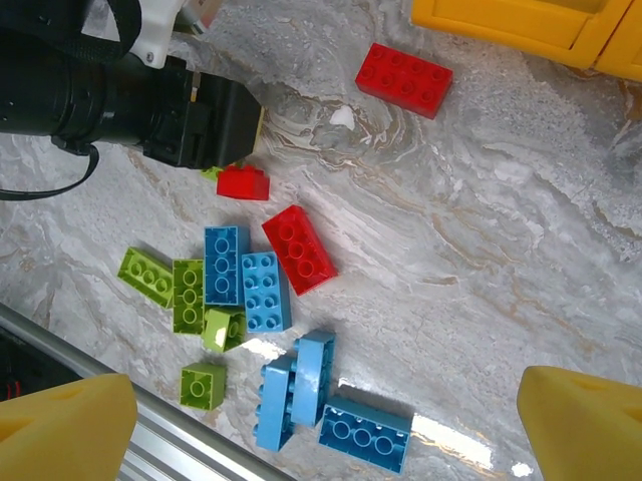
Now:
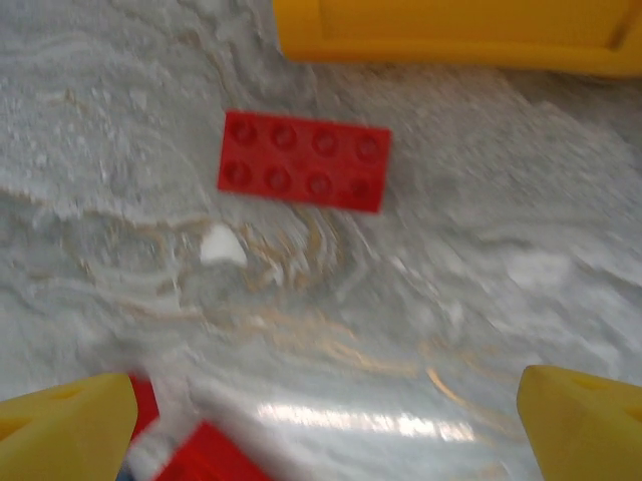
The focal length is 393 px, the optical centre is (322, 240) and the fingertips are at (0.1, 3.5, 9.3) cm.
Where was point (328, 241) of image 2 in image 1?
[401, 128]
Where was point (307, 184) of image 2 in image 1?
[401, 86]
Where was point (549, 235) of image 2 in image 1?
[523, 154]
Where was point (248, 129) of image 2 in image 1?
[380, 53]
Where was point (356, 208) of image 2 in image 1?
[422, 107]
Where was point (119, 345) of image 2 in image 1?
[270, 157]
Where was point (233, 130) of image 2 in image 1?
[373, 52]
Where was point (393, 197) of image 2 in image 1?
[444, 113]
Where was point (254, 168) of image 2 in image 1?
[377, 72]
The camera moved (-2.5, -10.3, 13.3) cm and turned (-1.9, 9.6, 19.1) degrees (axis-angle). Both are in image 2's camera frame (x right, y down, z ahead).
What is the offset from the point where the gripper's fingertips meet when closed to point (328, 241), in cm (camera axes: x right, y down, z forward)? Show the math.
Same point in image 1: (401, 128)
Lens distortion: small
Without the rotation = (401, 128) rotated by (1.9, -9.6, -19.1) degrees = (293, 106)
Disparity in y = 106 - 241 = -135 px
Pixels from centre = 106 - 240 = -134 px
Depth = (focal length × move down - pixels from centre × move ahead) / disparity = (393 × (-10.3) - (-134) × 13.3) / (-135) = (-4047.9 - (-1782.2)) / (-135) = -2265.7 / (-135) = 16.8 cm
Right of the camera = (x - centre x) × depth / focal length = (328 - 322) × 16.8 / 393 = 0.3 cm
Down from the camera = (y - centre y) × depth / focal length = (241 - 240) × 16.8 / 393 = 0.0 cm
Offset = (right, down, depth) - fingertips = (0.3, 0.0, 16.8) - (0.1, 3.5, 9.3) = (0.2, -3.5, 7.5) cm
Is that point where the fingertips would close? no
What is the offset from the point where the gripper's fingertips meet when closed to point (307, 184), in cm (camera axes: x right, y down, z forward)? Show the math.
Same point in image 1: (401, 86)
Lens distortion: small
Without the rotation = (401, 86) rotated by (1.9, -9.6, -19.1) degrees = (279, 66)
Disparity in y = 66 - 184 = -118 px
Pixels from centre = 66 - 240 = -174 px
Depth = (focal length × move down - pixels from centre × move ahead) / disparity = (393 × (-10.3) - (-174) × 13.3) / (-118) = (-4047.9 - (-2314.2)) / (-118) = -1733.7 / (-118) = 14.7 cm
Right of the camera = (x - centre x) × depth / focal length = (307 - 322) × 14.7 / 393 = -0.6 cm
Down from the camera = (y - centre y) × depth / focal length = (184 - 240) × 14.7 / 393 = -2.1 cm
Offset = (right, down, depth) - fingertips = (-0.6, -2.1, 14.7) - (0.1, 3.5, 9.3) = (-0.7, -5.6, 5.4) cm
Is that point where the fingertips would close? no
